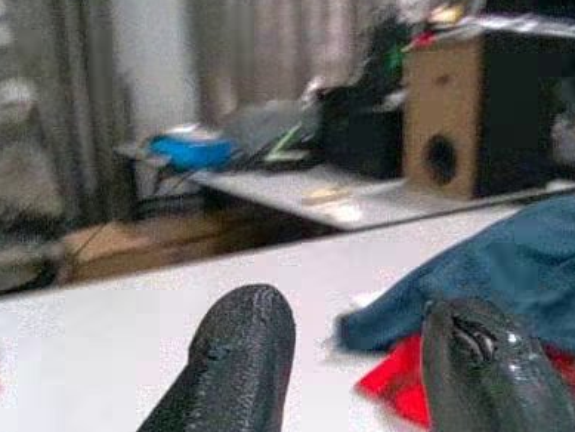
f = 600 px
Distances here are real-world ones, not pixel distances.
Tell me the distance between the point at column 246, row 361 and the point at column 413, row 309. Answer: Roughly 0.540 meters.
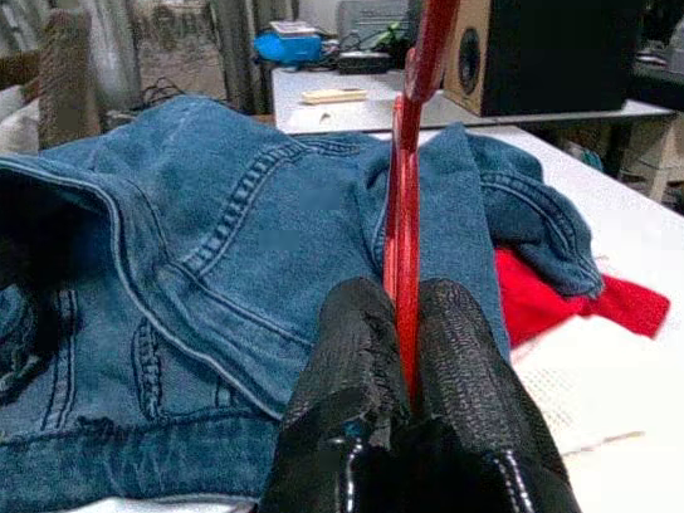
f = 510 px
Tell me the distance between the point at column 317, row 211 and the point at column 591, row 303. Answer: Roughly 0.165 meters.
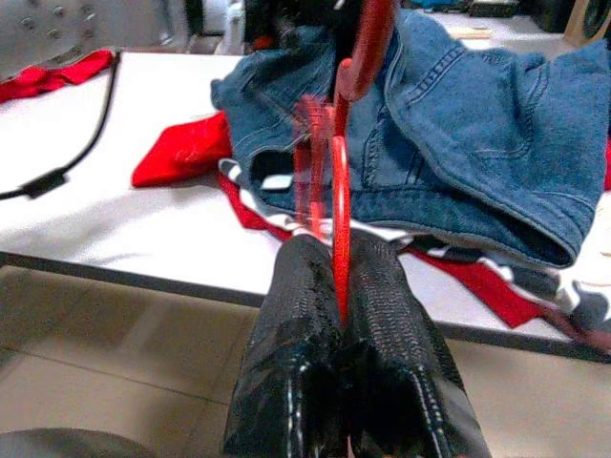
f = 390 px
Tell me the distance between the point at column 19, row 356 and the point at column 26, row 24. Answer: Roughly 1.113 meters.
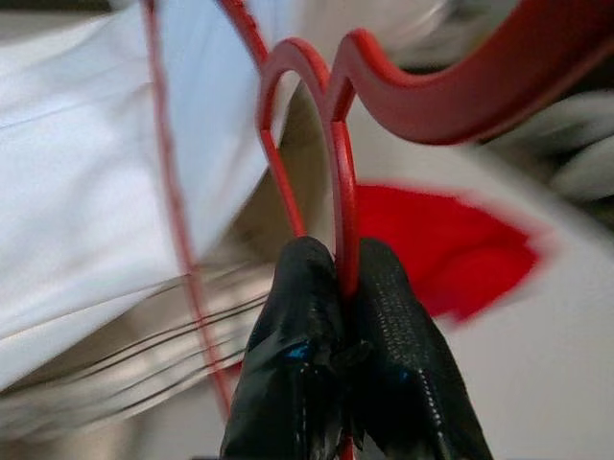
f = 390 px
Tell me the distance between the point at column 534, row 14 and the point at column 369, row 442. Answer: Roughly 0.066 meters.
